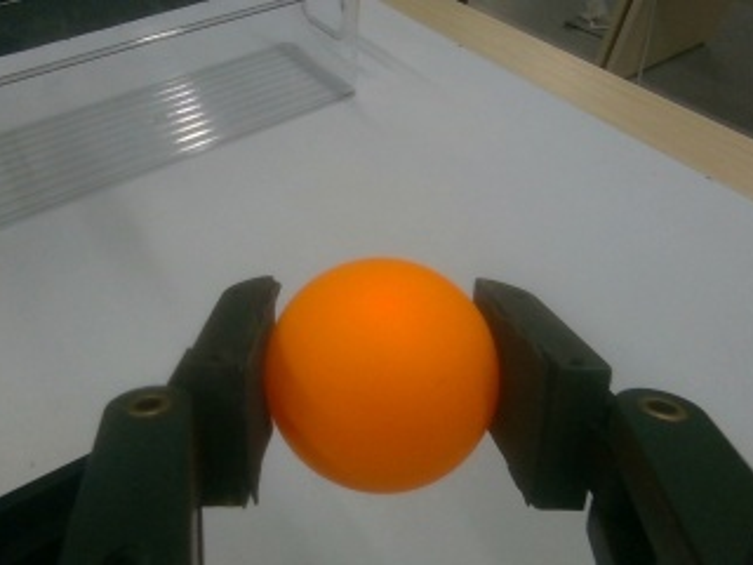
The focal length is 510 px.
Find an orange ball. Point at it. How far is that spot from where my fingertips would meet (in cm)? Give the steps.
Where the fingertips would meet: at (366, 312), depth ≈ 11.2 cm
Orange ball: at (380, 361), depth ≈ 7.1 cm
Forward = object depth − fingertip depth = 7.1 − 11.2 = -4.1 cm
Right of the fingertips ≈ -0.1 cm
Down from the fingertips ≈ 0.4 cm
Straight-line distance = √(forward² + right² + down²) = √((-4.1)² + (-0.1)² + 0.4²) = 4.1 cm
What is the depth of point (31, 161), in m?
0.30
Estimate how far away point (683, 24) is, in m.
1.56
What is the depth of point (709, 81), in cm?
158.5
